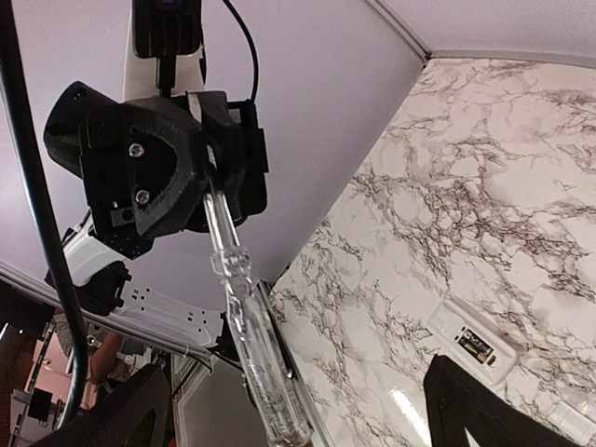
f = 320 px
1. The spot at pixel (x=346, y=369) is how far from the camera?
~18.6 inches.
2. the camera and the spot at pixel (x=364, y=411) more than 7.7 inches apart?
Yes.
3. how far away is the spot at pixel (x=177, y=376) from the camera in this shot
~39.6 inches.
